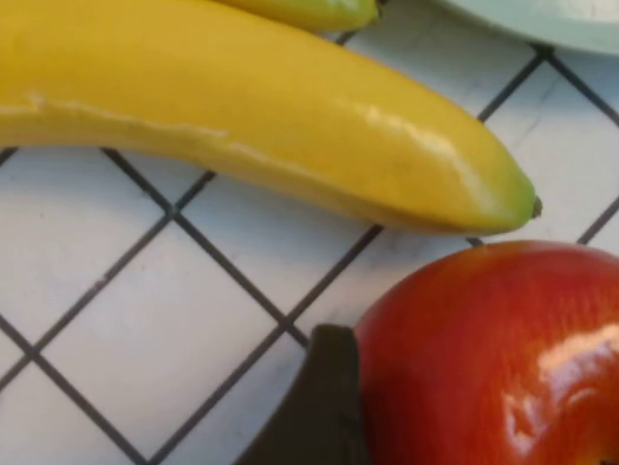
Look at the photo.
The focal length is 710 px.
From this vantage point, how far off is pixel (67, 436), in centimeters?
It's roughly 17.2cm from the lens.
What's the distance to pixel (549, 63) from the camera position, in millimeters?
The depth is 184mm.
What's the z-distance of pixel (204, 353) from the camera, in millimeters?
Estimated at 174mm.
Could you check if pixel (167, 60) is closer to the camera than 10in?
yes
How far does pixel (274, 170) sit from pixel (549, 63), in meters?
~0.081m
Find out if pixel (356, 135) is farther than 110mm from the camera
yes
